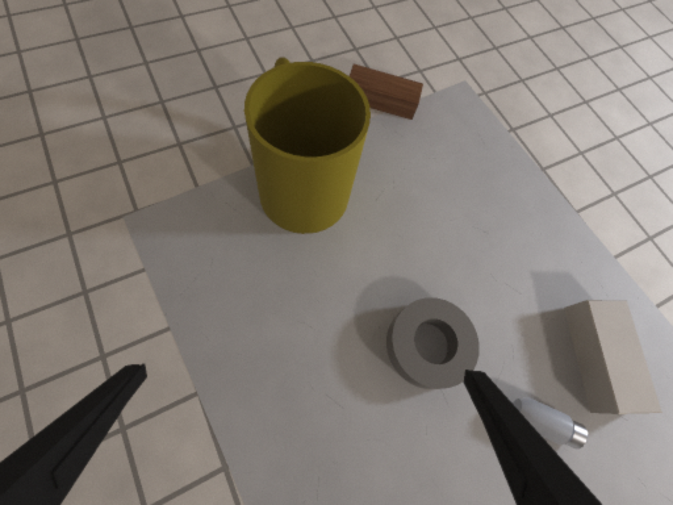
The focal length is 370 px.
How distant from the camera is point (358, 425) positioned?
0.834 ft

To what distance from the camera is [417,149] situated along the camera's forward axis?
1.137 feet

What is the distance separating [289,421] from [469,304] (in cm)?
16.3

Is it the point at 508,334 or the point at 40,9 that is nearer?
the point at 508,334

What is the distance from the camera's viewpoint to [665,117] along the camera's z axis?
1.303 ft

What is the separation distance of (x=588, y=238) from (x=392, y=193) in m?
0.180

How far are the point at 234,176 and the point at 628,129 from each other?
40.4cm

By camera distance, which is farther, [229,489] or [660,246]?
[660,246]

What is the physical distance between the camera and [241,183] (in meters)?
0.314

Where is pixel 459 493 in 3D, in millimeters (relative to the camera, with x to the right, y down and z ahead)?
(82, 161, 245)

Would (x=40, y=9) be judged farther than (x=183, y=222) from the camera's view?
Yes

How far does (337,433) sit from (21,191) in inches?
12.01

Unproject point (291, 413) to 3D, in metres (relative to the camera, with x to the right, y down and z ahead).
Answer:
(-0.031, 0.110, 0.253)

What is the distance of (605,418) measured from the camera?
0.273m

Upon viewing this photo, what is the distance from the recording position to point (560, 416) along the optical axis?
0.827ft

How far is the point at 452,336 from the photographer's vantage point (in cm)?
27.1

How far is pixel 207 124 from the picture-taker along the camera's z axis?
0.333 metres
